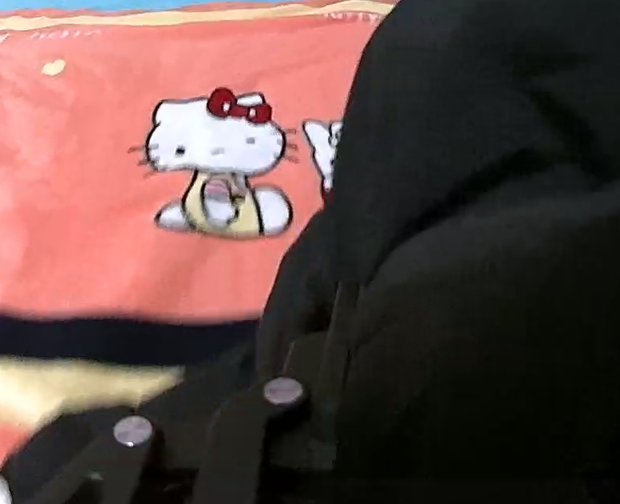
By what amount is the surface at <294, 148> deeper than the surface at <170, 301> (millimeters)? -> 151 millimetres
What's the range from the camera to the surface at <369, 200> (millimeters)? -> 113 millimetres
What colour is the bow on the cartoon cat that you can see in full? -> Dark red
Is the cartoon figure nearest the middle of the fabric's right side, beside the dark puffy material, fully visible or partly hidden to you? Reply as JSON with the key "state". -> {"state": "partly hidden"}
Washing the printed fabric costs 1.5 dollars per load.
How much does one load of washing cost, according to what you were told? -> One load of washing costs 1.5 dollars.
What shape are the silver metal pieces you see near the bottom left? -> Round discs
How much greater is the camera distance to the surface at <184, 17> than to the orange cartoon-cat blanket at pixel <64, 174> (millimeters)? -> 259 millimetres
